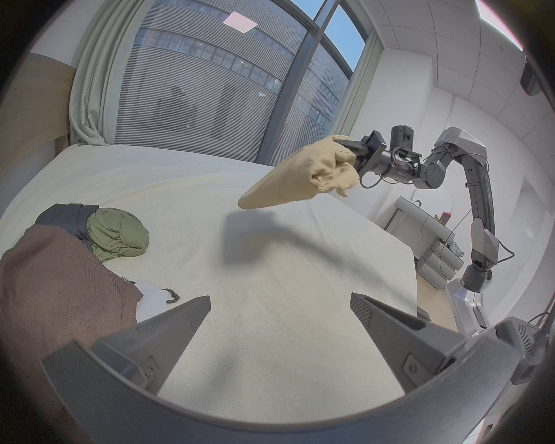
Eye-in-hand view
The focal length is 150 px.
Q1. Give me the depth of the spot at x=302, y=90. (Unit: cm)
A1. 121.2cm

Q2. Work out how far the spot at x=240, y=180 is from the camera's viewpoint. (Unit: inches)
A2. 27.3in

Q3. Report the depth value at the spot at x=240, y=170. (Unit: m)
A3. 0.880m

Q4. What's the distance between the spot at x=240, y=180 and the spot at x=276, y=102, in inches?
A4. 44.0in

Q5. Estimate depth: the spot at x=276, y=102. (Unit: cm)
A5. 122.2cm

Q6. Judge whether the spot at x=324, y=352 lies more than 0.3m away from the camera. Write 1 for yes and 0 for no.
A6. 0

